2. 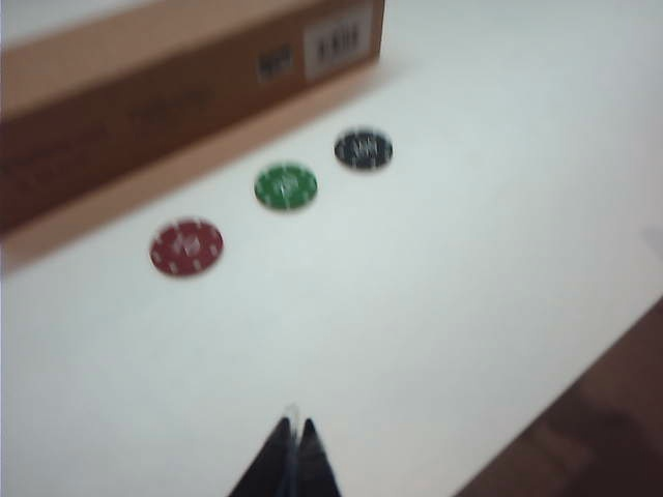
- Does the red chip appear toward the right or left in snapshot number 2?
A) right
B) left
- B
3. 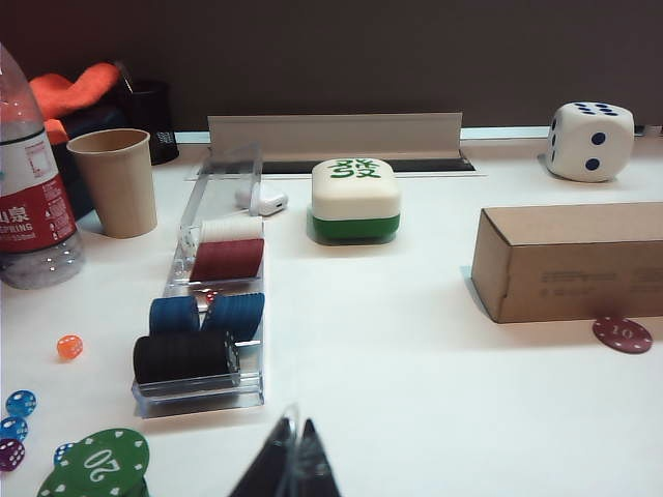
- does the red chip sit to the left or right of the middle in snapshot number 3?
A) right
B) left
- A
